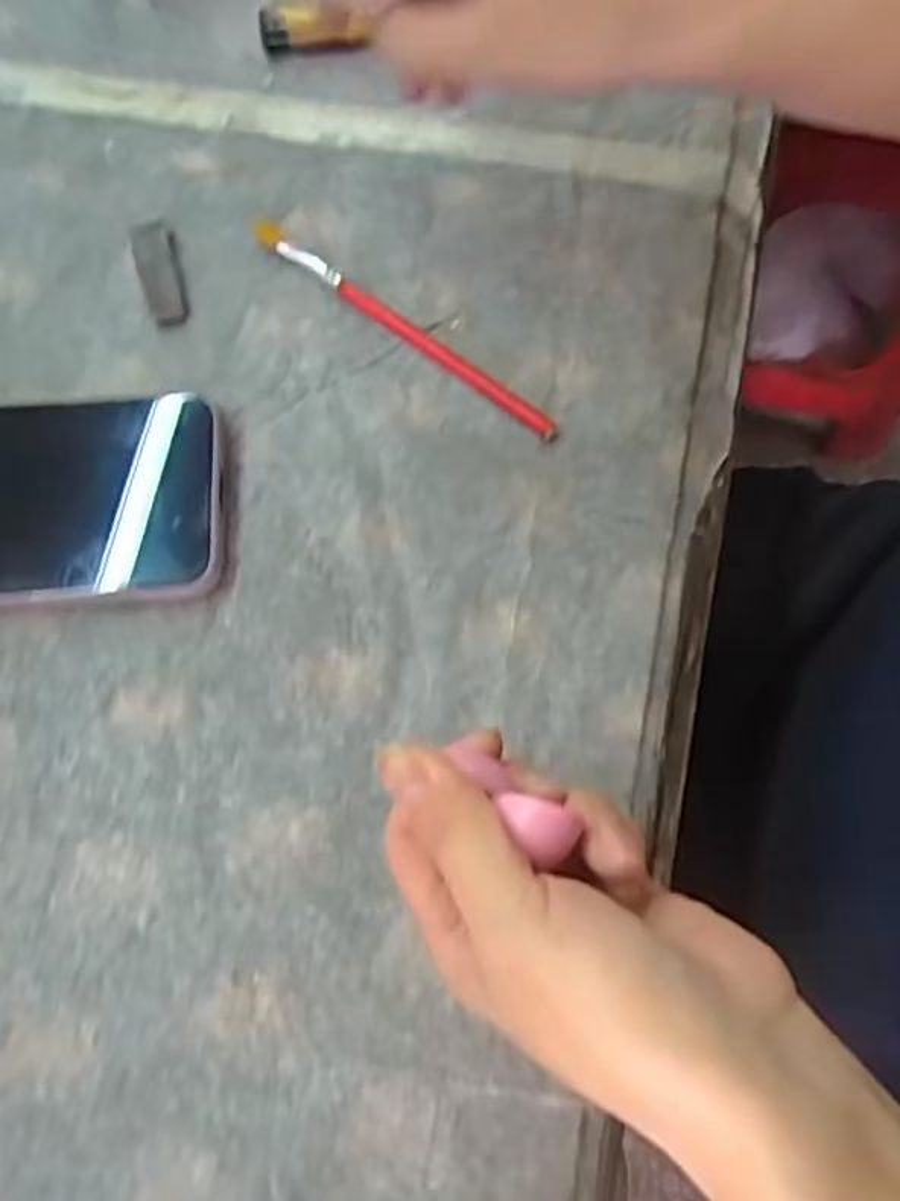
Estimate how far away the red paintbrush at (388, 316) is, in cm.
31.9
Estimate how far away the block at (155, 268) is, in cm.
32.9
